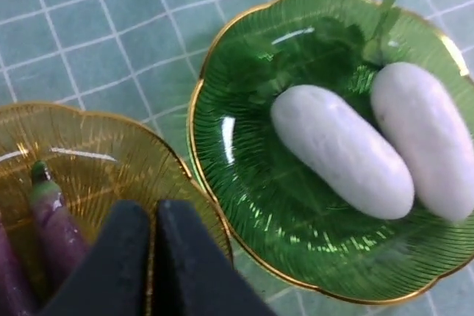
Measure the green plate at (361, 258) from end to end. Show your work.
Actual size ≈ 23.9 cm
Endpoints: (260, 6), (434, 281)
Apparent size = sqrt((434 - 260)^2 + (281 - 6)^2) = 325 px
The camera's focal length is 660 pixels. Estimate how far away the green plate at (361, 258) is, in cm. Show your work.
Depth = focal length * actual size / apparent size = 660 * 23.9 / 325 = 48.5 cm
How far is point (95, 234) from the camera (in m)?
0.472
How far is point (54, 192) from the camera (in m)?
0.457
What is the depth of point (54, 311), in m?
0.079
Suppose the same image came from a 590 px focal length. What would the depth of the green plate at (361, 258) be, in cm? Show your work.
Depth = focal length * actual size / apparent size = 590 * 23.9 / 325 = 43.4 cm
